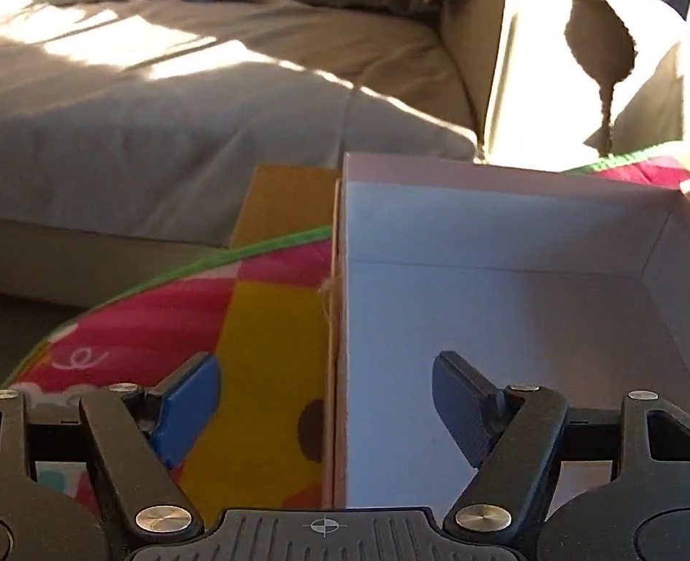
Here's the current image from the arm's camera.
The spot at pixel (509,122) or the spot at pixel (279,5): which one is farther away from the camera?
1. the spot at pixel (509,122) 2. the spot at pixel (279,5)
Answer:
2
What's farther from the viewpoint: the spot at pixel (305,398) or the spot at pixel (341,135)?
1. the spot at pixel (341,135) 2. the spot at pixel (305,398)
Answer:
1
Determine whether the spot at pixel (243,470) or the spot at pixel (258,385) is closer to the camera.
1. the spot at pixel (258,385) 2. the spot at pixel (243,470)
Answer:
2
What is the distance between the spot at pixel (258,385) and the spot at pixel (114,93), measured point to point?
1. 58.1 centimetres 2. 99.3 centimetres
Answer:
1
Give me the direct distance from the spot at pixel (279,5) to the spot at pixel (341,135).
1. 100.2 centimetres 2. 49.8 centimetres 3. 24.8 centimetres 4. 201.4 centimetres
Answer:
2
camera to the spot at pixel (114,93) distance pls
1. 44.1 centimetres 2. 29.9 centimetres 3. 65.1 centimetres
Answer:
3
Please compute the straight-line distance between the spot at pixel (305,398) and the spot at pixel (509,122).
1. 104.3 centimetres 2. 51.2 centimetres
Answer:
2
